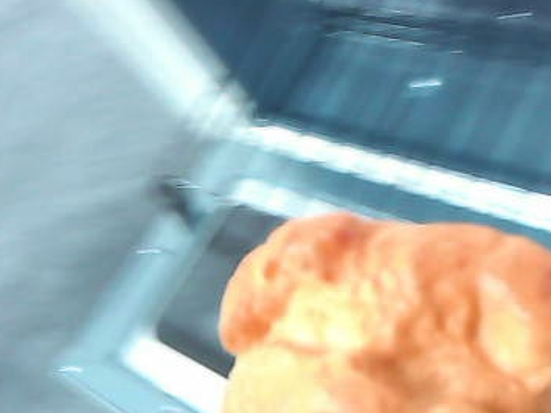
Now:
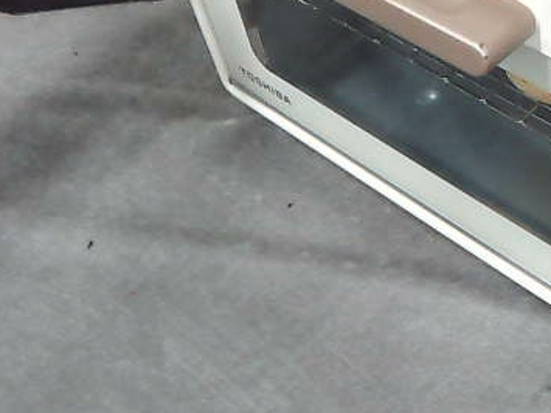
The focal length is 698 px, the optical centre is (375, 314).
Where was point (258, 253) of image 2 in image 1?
hidden
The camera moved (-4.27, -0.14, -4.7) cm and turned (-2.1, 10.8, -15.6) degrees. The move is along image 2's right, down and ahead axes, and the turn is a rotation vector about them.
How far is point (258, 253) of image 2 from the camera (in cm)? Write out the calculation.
In image 1: hidden, so can't triangulate
Depth ≈ 42.1 cm
